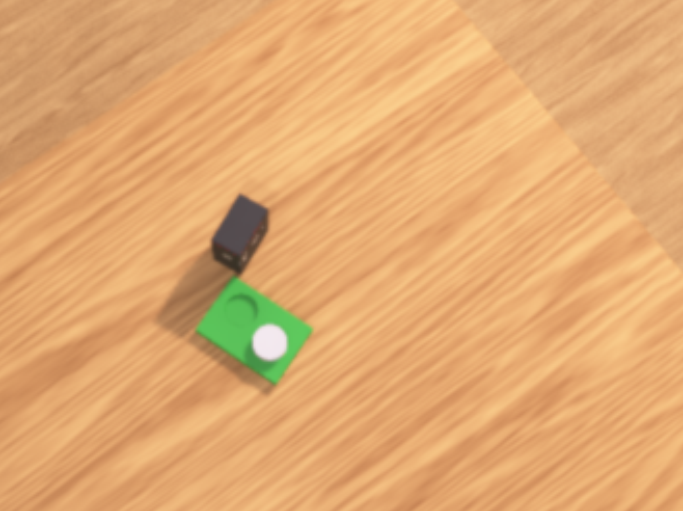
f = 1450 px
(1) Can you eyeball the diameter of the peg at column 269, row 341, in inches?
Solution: 1 inch
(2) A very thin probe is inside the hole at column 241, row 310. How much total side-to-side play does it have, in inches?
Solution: 1 inch
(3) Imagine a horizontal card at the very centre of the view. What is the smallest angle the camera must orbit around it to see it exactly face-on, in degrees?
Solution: 15 deg
